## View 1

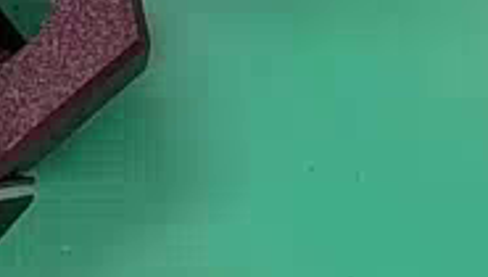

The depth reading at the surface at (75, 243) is 20.2cm.
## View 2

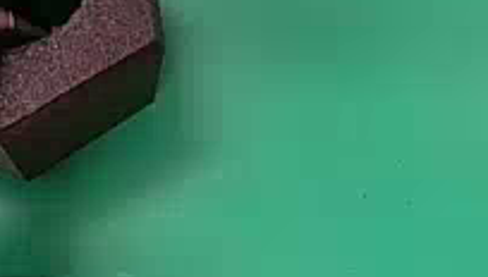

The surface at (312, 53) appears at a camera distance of 22.3cm.
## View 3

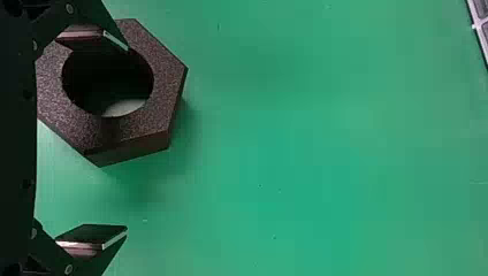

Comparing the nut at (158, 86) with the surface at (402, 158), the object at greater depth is the surface at (402, 158).
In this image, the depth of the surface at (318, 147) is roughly 25.5cm.
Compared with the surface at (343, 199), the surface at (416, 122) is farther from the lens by 6.1cm.
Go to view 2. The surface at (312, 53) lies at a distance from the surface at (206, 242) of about 9.2cm.
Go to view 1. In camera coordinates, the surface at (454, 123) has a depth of 26.1cm.
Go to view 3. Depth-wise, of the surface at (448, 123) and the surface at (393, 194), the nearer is the surface at (393, 194).
